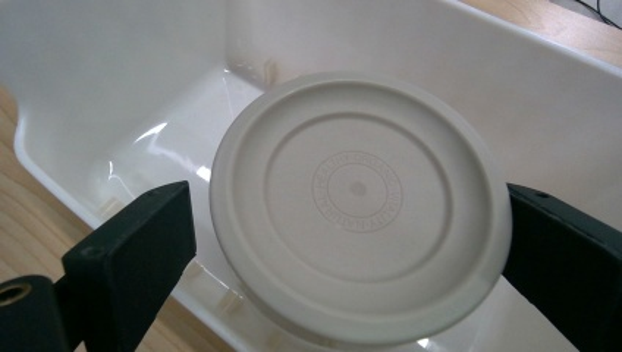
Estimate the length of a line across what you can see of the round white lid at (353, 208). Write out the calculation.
True size: about 7.0 cm
Opposite edges: (211, 208), (509, 208)
Size in pixels = 509 - 211 = 298 px
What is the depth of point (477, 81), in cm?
14.1
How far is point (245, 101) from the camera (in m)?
0.210
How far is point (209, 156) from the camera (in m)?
0.187
